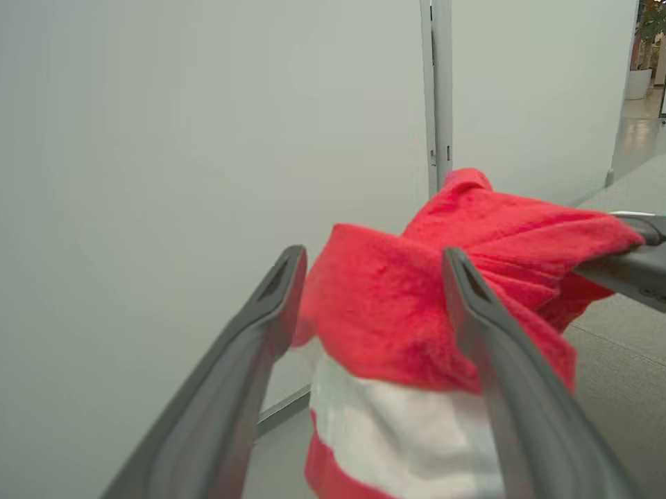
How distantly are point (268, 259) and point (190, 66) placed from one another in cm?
31.1

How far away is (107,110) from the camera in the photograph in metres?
0.41

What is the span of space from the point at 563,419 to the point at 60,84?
0.52m

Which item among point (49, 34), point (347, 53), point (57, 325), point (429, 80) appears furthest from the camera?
point (429, 80)

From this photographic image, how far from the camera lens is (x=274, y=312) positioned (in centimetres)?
8.1

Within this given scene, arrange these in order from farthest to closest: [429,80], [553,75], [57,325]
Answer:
[553,75] → [429,80] → [57,325]

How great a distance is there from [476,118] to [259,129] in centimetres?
53.1

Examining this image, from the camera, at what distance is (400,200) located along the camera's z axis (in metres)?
0.72

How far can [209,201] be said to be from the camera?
519 mm

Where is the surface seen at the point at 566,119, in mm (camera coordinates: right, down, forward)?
(729, -408, 964)

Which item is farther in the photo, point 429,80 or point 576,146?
point 576,146

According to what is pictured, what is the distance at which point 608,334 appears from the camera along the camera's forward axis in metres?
0.40

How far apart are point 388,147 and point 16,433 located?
74.0 cm

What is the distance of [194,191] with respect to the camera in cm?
50.3

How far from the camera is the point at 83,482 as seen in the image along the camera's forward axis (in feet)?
1.81

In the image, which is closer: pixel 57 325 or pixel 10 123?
pixel 10 123

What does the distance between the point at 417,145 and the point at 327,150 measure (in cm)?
22.7

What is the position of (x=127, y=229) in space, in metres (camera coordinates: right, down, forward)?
(-0.276, -0.028, 0.475)

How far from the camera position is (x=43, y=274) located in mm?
442

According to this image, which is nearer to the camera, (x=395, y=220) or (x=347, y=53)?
(x=347, y=53)

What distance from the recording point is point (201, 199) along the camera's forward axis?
51.2 centimetres

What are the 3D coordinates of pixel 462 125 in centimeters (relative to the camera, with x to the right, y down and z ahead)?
(30.1, -29.1, 74.8)

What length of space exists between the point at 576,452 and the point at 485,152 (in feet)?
2.91
